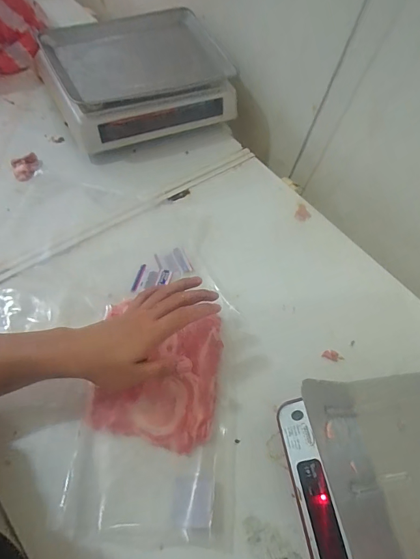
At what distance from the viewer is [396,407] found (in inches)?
16.80

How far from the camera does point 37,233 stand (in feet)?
1.99

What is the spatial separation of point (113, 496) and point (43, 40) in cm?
77.0

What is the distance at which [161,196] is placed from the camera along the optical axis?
680 millimetres

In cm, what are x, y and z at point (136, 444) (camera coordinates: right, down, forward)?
(-9.0, 20.1, 46.0)

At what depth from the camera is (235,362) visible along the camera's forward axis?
527 mm

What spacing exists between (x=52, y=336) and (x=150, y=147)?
452mm

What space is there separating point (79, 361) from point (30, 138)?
1.637ft

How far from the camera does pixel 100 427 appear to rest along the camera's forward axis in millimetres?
456

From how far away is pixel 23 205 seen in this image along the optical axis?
0.63 m

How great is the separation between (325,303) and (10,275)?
0.49 metres

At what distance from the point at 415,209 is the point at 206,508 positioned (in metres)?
0.59

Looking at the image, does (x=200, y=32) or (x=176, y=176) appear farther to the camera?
(x=200, y=32)

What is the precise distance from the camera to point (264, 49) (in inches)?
27.79

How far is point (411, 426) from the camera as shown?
42.1cm

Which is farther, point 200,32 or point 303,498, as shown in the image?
point 200,32

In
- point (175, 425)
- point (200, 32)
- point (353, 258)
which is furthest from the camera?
point (200, 32)

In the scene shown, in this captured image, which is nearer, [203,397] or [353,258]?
[203,397]

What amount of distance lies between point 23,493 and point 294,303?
439mm

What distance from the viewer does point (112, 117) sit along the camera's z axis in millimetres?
664

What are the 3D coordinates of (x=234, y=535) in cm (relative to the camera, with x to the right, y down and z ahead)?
(2.8, 29.4, 43.4)

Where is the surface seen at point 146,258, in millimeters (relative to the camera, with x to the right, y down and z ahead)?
(-101, -33, 600)

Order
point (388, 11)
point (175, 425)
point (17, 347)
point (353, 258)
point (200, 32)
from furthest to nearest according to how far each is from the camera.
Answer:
point (200, 32) → point (353, 258) → point (388, 11) → point (175, 425) → point (17, 347)
